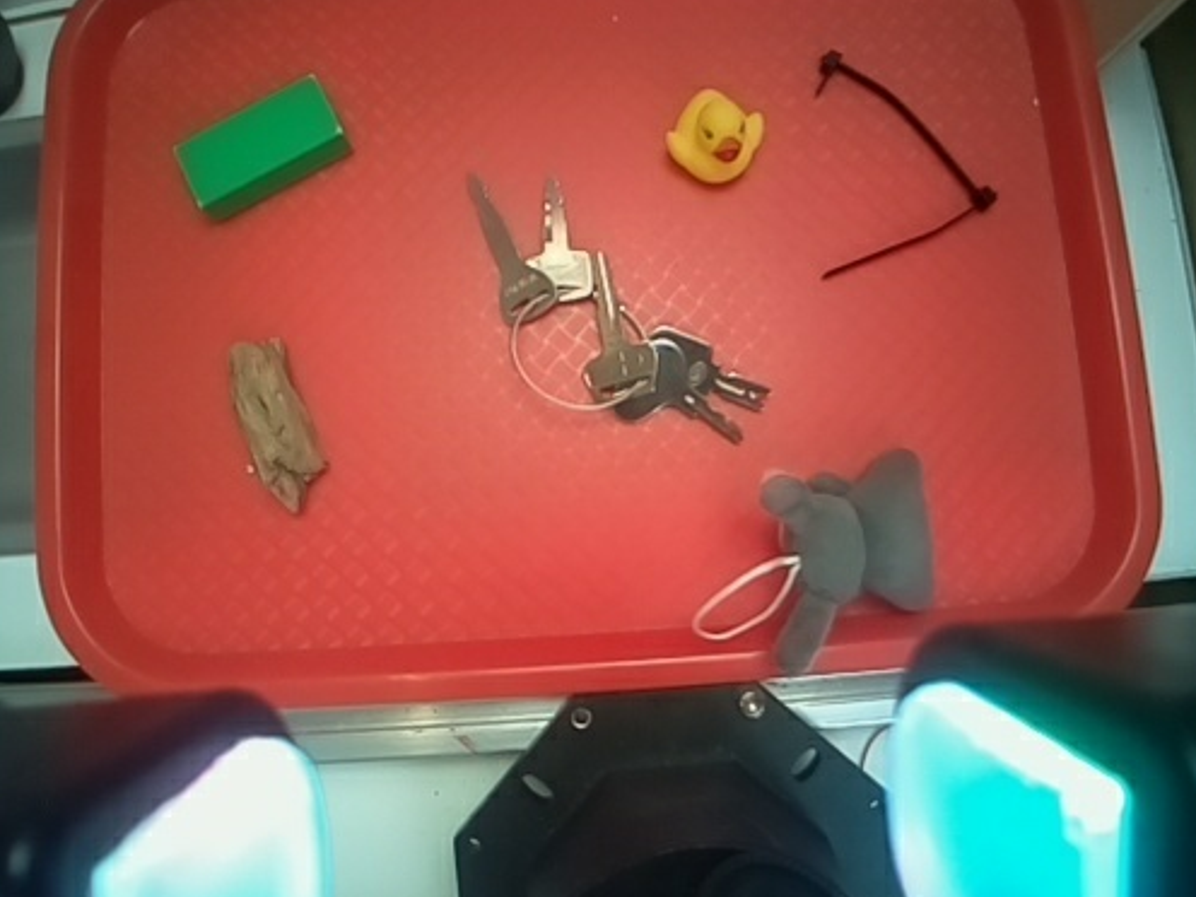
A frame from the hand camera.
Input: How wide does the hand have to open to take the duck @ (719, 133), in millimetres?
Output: ~31 mm
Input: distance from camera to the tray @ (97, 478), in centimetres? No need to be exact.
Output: ~28 cm
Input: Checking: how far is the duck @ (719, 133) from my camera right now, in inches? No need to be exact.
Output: ~11 in
